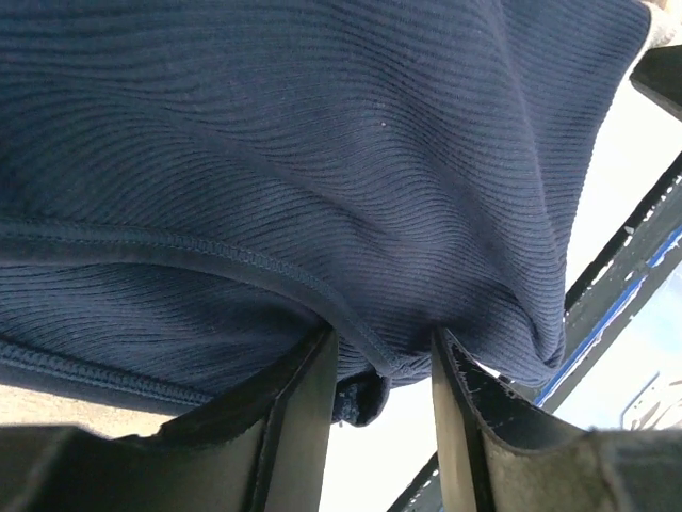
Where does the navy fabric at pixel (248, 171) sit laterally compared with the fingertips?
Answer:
It's 2.6 cm to the left.
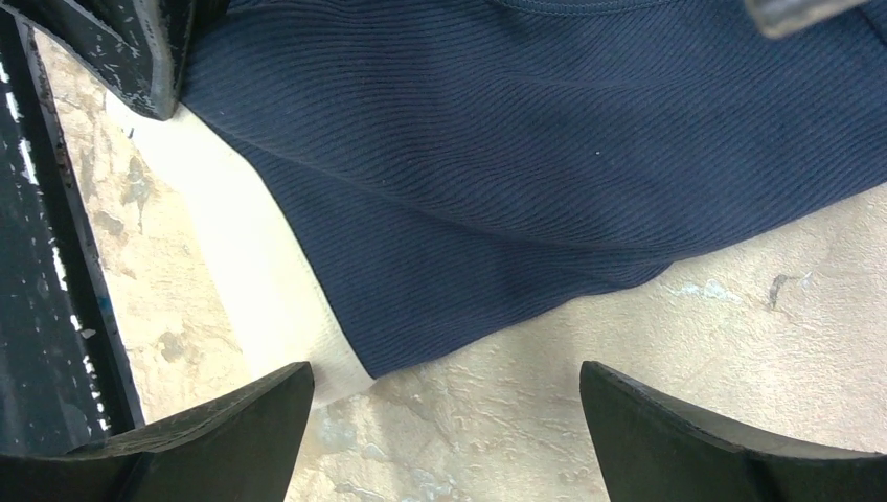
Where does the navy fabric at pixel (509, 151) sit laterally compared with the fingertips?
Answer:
It's 2.1 cm to the right.
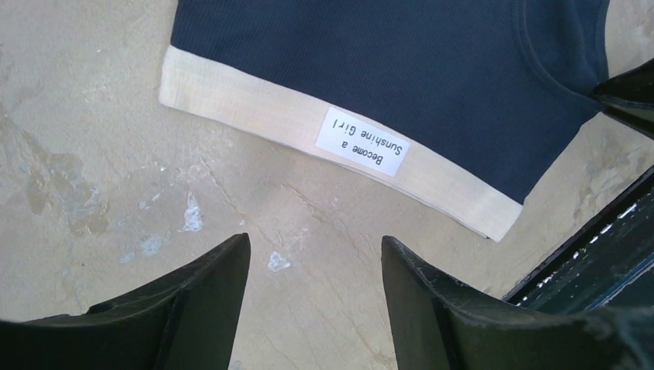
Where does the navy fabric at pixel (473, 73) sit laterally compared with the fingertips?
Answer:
It's 10.6 cm to the right.
